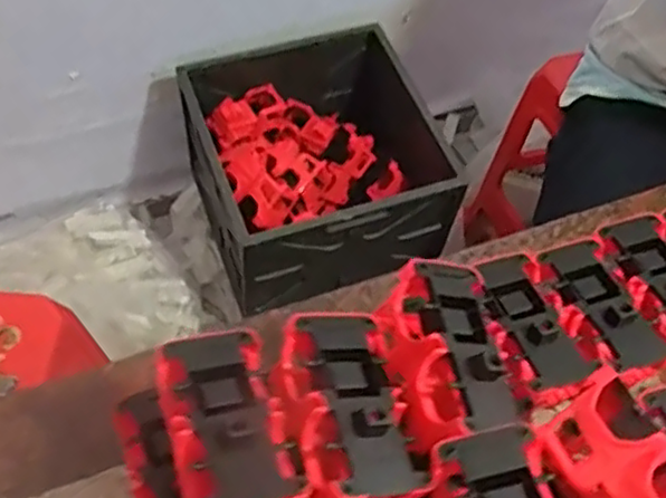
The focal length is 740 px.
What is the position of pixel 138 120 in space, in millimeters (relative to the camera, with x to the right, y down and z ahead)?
(-413, -273, 1561)

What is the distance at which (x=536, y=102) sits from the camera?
1.477 metres

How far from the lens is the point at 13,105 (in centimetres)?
138.5

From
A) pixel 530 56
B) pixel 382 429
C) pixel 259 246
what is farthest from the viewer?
pixel 530 56

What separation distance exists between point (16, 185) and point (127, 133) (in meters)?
0.264

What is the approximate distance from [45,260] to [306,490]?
1127 mm

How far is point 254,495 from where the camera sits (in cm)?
49.6

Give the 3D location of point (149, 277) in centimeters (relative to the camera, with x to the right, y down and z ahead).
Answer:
(-36.9, 5.7, 148.1)

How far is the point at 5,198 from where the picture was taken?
5.200 ft

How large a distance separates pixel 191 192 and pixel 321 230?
522 mm

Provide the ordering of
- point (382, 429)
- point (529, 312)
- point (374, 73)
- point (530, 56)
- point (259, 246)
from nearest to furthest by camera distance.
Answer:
point (382, 429), point (529, 312), point (259, 246), point (374, 73), point (530, 56)

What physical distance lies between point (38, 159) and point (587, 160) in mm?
1083

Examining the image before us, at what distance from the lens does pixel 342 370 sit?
577mm

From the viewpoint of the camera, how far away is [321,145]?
1542mm

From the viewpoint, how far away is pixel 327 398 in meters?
0.551

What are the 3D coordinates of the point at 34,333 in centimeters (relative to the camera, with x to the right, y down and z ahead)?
(-40.9, 11.6, 101.0)

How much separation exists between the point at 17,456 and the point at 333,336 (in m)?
0.341

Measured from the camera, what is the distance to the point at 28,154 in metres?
1.521

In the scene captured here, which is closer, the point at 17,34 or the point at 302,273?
the point at 17,34

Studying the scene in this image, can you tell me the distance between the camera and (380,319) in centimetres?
63.2

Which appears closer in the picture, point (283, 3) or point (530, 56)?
point (283, 3)

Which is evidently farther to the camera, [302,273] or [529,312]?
[302,273]

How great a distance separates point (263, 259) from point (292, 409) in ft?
2.529
